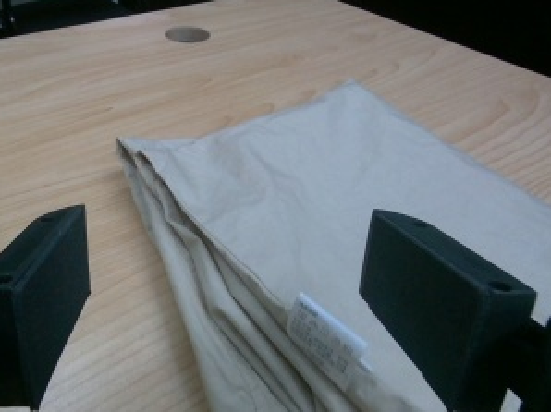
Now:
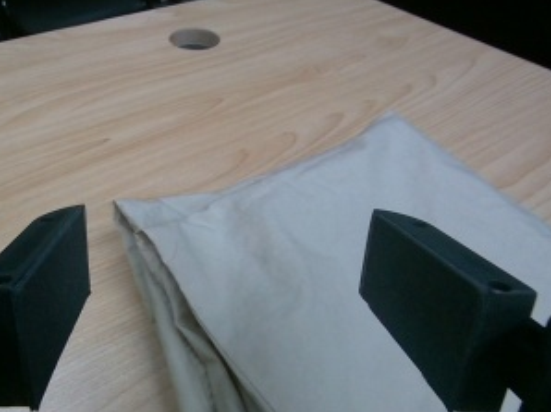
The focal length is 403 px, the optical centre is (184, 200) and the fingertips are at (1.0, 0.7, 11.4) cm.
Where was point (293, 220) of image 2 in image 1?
[262, 148]
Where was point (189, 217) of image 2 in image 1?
[179, 148]
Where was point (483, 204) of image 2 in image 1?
[421, 142]
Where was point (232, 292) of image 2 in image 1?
[211, 194]
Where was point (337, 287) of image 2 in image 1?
[296, 194]
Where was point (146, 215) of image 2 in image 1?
[143, 146]
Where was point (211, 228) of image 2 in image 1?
[196, 156]
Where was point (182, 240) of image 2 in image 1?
[172, 161]
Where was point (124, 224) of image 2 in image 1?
[125, 156]
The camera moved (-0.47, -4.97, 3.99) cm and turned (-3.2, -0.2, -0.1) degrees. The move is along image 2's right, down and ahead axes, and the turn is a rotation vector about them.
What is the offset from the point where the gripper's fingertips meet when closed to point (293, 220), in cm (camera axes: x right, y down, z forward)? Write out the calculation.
Same point in image 1: (262, 148)
Lens distortion: small
Without the rotation = (262, 148) rotated by (3.2, 0.2, 0.1) degrees = (264, 125)
Shift in y = 125 − 220 = -95 px
Pixels from centre = 125 − 200 = -75 px
Depth = (focal length × move down − pixels from centre × move ahead) ÷ shift = (403 × (-4.97) − (-75) × 3.99) ÷ (-95) = (-2002.91 − (-299.25)) ÷ (-95) = -1703.66 ÷ (-95) = 17.9 cm
Right of the camera = (x − centre x) × depth ÷ focal length = (293 − 184) × 17.9 ÷ 403 = 4.8 cm
Down from the camera = (y − centre y) × depth ÷ focal length = (220 − 200) × 17.9 ÷ 403 = 0.9 cm
Offset = (right, down, depth) − fingertips = (4.8, 0.9, 17.9) − (1.0, 0.7, 11.4) = (3.8, 0.2, 6.5) cm
Is that point where the fingertips would close? no
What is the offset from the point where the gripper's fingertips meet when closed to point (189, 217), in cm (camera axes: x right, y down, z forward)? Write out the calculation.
Same point in image 1: (179, 148)
Lens distortion: small
Without the rotation = (179, 148) rotated by (3.2, 0.2, 0.1) degrees = (180, 125)
Shift in y = 125 − 217 = -92 px
Pixels from centre = 125 − 200 = -75 px
Depth = (focal length × move down − pixels from centre × move ahead) ÷ shift = (403 × (-4.97) − (-75) × 3.99) ÷ (-92) = (-2002.91 − (-299.25)) ÷ (-92) = -1703.66 ÷ (-92) = 18.5 cm
Right of the camera = (x − centre x) × depth ÷ focal length = (189 − 184) × 18.5 ÷ 403 = 0.2 cm
Down from the camera = (y − centre y) × depth ÷ focal length = (217 − 200) × 18.5 ÷ 403 = 0.8 cm
Offset = (right, down, depth) − fingertips = (0.2, 0.8, 18.5) − (1.0, 0.7, 11.4) = (-0.8, 0.1, 7.1) cm
Is that point where the fingertips would close? no
